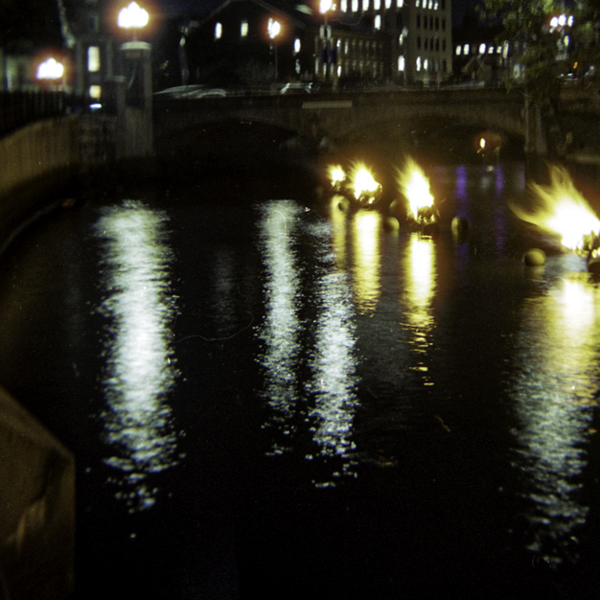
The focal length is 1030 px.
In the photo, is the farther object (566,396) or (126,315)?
(126,315)

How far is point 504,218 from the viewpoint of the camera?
24.8 metres

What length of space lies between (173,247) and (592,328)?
10.5 m

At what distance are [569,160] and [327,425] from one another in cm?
3832

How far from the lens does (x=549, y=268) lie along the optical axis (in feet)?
52.7

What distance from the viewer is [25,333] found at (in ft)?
37.8

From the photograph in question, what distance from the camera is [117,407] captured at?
8.41 m

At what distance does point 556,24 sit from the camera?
125ft

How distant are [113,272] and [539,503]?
11.4 meters

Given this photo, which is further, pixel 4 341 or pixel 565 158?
pixel 565 158

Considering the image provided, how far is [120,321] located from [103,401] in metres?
3.64

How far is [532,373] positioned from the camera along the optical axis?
30.8ft

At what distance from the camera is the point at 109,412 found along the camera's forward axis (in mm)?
8246

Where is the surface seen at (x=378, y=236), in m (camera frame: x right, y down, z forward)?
(1.61, -1.31, 21.18)

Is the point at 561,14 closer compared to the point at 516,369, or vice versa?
the point at 516,369

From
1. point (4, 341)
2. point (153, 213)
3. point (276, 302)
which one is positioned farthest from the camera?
point (153, 213)

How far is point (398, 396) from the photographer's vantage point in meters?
8.67

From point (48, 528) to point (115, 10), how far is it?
156 ft

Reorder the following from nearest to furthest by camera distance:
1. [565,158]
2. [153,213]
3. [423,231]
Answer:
[423,231] < [153,213] < [565,158]

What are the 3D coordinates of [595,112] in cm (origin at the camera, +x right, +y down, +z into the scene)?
(1415, -896, 4887)

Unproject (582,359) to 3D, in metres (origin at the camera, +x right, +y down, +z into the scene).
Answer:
(2.71, 0.57, 9.89)

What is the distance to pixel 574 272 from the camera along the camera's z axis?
51.3ft

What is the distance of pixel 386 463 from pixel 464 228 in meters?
13.9
